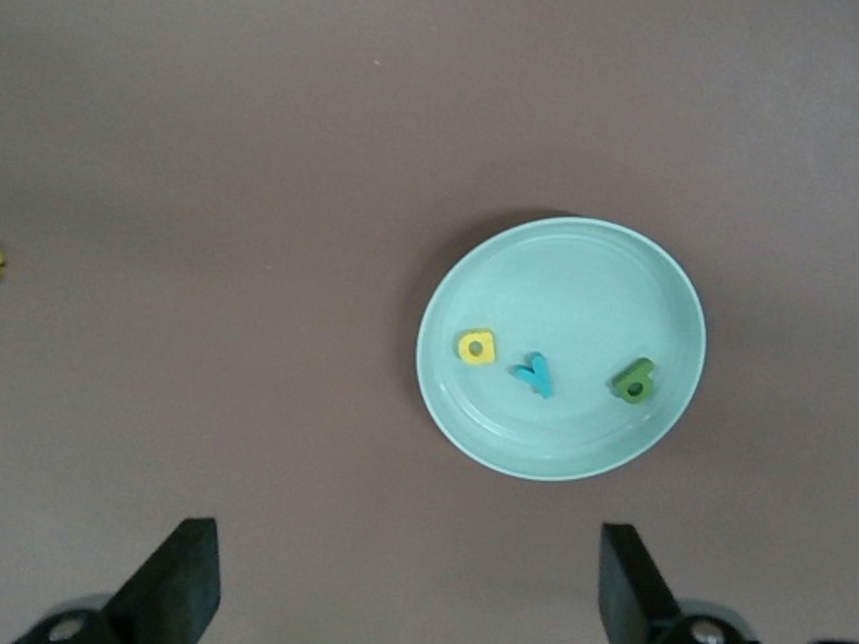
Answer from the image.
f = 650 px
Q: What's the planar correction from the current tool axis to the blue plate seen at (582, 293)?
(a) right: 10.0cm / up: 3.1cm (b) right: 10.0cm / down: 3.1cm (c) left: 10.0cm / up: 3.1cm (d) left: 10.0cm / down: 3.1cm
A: (a)
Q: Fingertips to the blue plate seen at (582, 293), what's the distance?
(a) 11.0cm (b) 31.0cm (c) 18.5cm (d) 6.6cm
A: (b)
